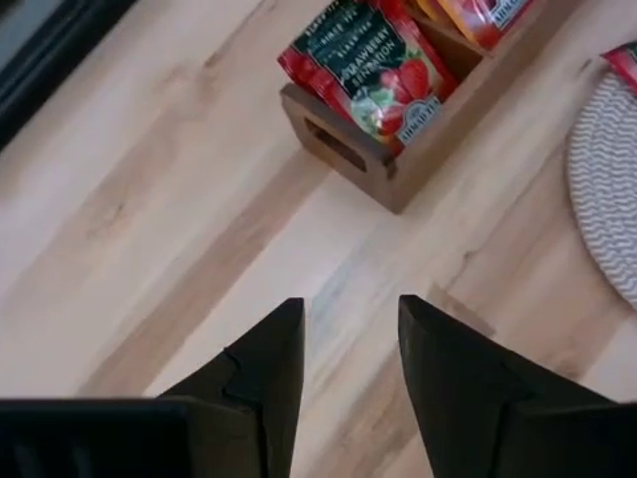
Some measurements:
Could you work out the distance between the spot at x=519, y=306 and the wooden tray seen at x=385, y=165? Answer in a sentence.
A string stretched from the spot at x=519, y=306 to the wooden tray seen at x=385, y=165 would measure 4.1 inches.
Tell me the distance from the viewpoint to the spot at x=466, y=159. Answer in a sentence.
The depth at the spot at x=466, y=159 is 9.9 inches.
For this image, determine the depth of the spot at x=562, y=51. Answer in a sentence.
Seen from the camera, the spot at x=562, y=51 lies at a depth of 10.1 inches.
ok so the wooden tray seen at x=385, y=165 and the spot at x=360, y=392, which one is further away from the camera in this shot
Answer in a sentence.
Seen from the camera, of the wooden tray seen at x=385, y=165 and the spot at x=360, y=392 the further one is the spot at x=360, y=392.
Is the spot at x=540, y=214 less than 5 inches away from where the picture was taken? True or false?
false
Of the spot at x=619, y=441 and the spot at x=519, y=306, which lies nearer to the camera? Answer in a sentence.
Of the two, the spot at x=619, y=441 and the spot at x=519, y=306, the one nearest the camera is the spot at x=619, y=441.
How far is the spot at x=313, y=187 from where the picture was taken? Answer in a sentence.
Seen from the camera, the spot at x=313, y=187 lies at a depth of 10.5 inches.
